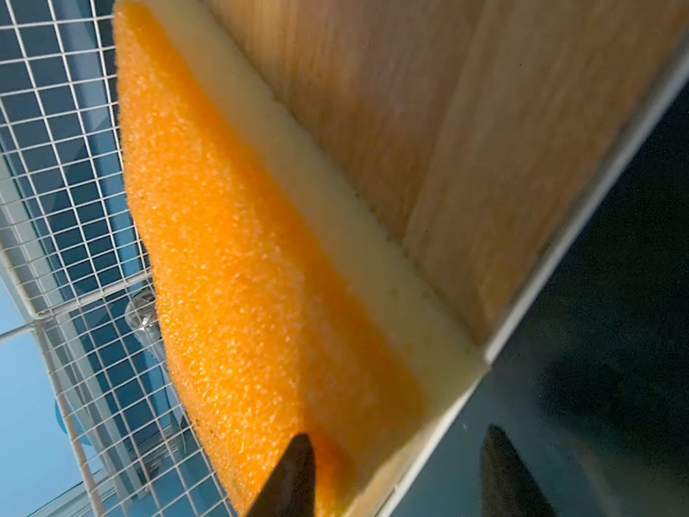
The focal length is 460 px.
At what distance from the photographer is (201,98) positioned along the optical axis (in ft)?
0.338

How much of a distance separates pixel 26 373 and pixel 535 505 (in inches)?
23.77

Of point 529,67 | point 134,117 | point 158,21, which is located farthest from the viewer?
point 134,117

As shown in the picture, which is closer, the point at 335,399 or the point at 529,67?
the point at 529,67

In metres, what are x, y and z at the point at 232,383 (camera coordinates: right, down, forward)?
(-0.033, 0.034, 0.149)

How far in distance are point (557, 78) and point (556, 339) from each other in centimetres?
4.9

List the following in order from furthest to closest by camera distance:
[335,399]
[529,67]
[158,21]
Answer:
[158,21] → [335,399] → [529,67]

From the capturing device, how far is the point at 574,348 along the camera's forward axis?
84mm

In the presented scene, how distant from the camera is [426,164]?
80 mm

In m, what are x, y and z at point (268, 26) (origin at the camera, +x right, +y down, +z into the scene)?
(-0.018, -0.051, 0.104)

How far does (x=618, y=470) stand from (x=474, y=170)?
61mm

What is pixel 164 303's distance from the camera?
0.203 m

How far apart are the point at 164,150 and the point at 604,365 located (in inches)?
4.46

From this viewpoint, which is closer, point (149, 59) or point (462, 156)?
point (462, 156)

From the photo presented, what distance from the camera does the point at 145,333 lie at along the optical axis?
32.2 centimetres

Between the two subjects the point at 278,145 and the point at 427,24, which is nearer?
the point at 427,24

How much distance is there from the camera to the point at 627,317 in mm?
73

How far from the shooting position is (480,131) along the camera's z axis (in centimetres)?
6.9

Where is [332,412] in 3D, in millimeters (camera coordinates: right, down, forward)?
(-2, 27, 95)

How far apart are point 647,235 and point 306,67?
0.073 meters

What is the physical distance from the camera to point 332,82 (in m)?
0.093

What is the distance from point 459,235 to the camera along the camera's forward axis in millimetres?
80

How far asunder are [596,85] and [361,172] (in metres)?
0.052
